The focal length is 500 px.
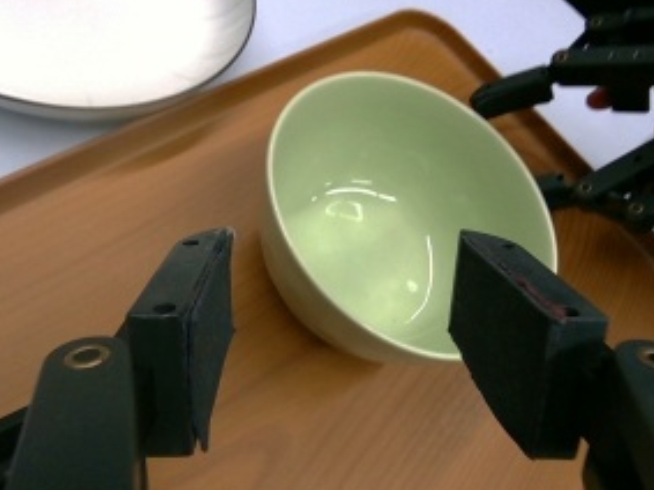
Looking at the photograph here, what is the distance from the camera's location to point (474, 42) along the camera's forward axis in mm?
372

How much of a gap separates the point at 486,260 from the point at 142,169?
0.580 ft

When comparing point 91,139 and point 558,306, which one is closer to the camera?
point 558,306

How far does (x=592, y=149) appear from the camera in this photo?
1.212 feet

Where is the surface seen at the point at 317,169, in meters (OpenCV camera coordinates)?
(-0.005, -0.035, 0.234)

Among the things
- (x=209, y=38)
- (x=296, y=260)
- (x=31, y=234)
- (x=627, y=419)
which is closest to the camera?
(x=627, y=419)

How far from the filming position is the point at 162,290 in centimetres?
7.8

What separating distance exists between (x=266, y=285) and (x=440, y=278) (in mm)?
83

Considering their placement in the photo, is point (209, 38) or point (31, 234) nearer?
point (31, 234)

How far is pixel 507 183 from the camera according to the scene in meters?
0.225

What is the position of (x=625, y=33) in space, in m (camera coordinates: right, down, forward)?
(0.142, -0.101, 0.248)

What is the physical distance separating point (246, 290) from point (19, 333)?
88 mm

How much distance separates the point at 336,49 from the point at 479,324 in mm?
245

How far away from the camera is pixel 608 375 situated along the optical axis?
71 mm

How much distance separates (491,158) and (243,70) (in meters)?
0.140

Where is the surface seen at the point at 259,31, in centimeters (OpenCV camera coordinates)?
(-4.0, -12.6, 29.3)

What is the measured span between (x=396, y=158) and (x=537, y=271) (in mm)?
163

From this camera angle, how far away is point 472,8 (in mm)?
392

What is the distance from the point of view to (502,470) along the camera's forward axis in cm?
22.8

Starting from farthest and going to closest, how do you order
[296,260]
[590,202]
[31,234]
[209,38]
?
[209,38]
[590,202]
[31,234]
[296,260]

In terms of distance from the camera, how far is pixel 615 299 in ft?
0.994

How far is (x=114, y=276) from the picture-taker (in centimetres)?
19.7

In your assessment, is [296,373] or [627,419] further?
[296,373]
